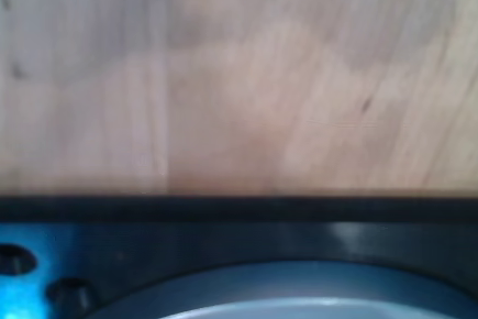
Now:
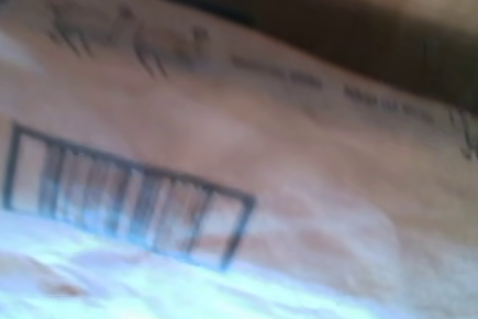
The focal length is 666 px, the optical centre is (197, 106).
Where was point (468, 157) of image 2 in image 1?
out of view
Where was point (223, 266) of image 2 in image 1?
out of view
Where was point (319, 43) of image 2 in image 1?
out of view
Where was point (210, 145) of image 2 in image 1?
out of view
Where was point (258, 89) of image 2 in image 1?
out of view
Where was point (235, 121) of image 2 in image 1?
out of view
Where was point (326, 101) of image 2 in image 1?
out of view
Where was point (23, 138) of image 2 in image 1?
out of view
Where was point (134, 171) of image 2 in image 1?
out of view
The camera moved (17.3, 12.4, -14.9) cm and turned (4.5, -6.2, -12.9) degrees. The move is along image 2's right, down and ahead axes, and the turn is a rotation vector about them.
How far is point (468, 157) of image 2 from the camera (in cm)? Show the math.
In image 1: out of view, so can't triangulate
Depth ≈ 18.8 cm
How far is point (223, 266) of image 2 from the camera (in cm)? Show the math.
In image 1: out of view, so can't triangulate
Depth ≈ 21.8 cm
